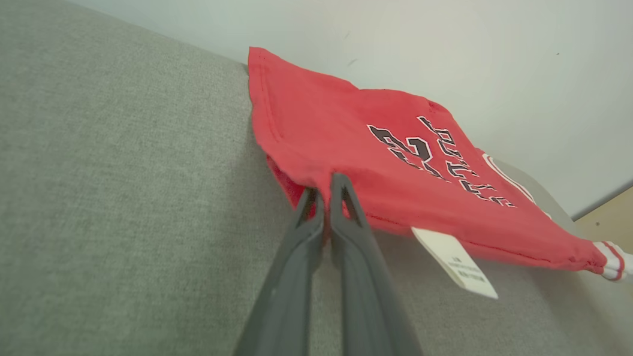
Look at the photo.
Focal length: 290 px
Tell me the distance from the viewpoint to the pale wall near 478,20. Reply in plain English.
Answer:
In this image, the depth of the pale wall near 478,20 is roughly 46.5 centimeters.
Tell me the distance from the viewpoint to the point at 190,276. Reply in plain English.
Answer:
In this image, the depth of the point at 190,276 is roughly 12.6 centimeters.
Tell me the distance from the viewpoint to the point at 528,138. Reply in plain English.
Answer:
In this image, the depth of the point at 528,138 is roughly 71.4 centimeters.
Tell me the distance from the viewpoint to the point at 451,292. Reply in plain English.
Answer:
In this image, the depth of the point at 451,292 is roughly 20.3 centimeters.
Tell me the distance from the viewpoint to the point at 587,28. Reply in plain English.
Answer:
In this image, the depth of the point at 587,28 is roughly 51.3 centimeters.
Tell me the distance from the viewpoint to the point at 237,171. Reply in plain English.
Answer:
In this image, the depth of the point at 237,171 is roughly 17.7 centimeters.
